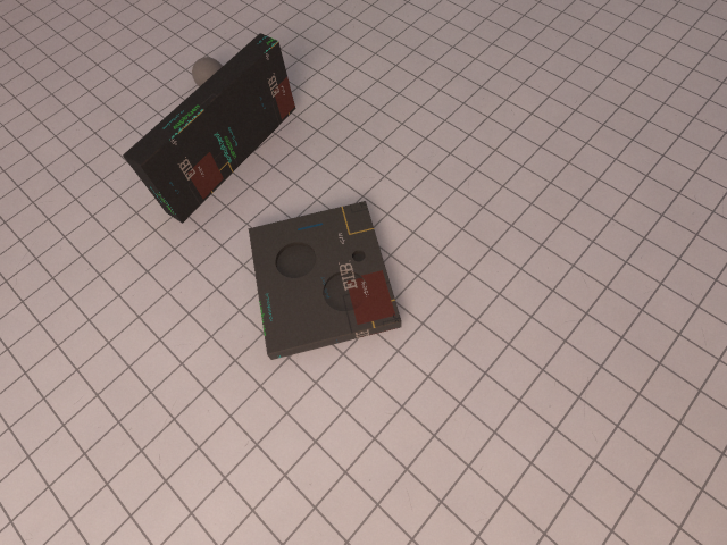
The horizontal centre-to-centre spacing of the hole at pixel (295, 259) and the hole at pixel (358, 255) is 4.3 cm.
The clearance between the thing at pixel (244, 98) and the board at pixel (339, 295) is 5.2 cm.
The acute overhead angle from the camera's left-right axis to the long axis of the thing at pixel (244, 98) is 55°.
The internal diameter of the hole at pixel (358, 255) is 0.9 cm.
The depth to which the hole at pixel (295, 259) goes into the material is 0.4 cm.
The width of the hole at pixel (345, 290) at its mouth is 2.9 cm.
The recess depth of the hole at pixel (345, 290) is 0.3 cm.
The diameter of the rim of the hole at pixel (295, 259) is 2.8 cm.
